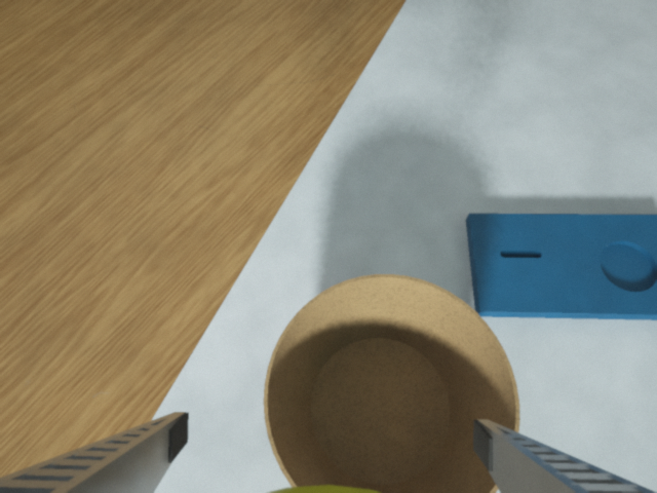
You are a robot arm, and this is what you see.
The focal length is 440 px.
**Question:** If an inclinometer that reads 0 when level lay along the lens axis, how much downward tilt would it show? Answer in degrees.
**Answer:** 66

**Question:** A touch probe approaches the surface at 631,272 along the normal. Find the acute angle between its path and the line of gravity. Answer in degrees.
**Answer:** 0

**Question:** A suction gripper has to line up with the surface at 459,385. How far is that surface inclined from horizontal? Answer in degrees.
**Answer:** 76

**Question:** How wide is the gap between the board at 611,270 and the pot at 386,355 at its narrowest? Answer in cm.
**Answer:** 4

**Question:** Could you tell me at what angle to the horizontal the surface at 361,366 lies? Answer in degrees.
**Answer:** 0

